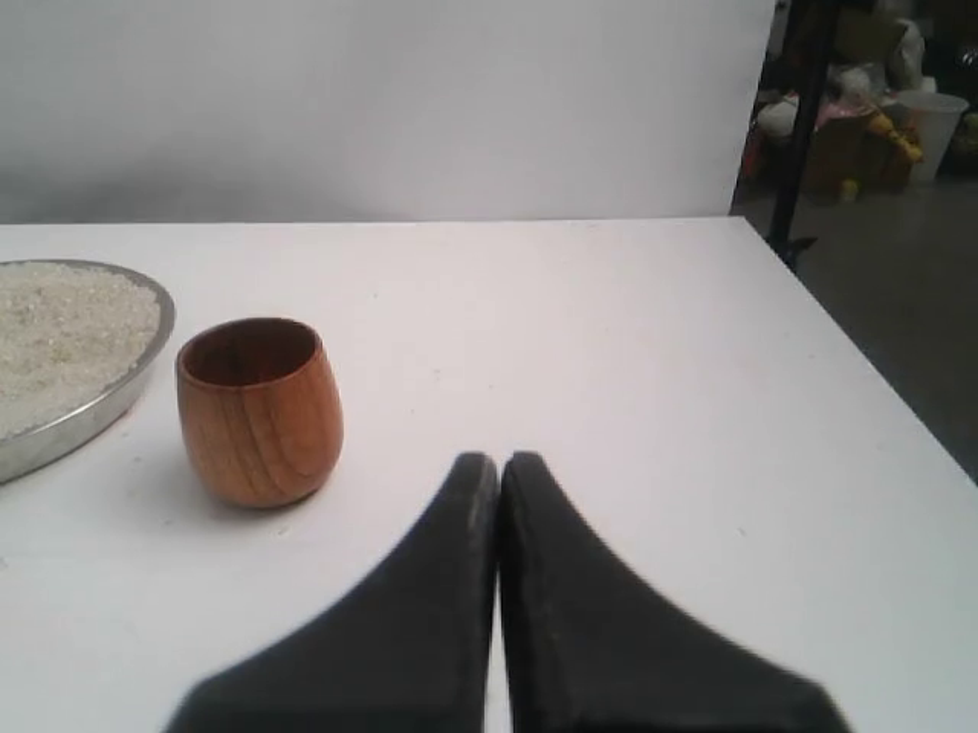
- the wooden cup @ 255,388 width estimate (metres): 0.073
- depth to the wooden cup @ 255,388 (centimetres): 33.3
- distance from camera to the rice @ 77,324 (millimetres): 483
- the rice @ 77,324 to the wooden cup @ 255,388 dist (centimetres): 22.1
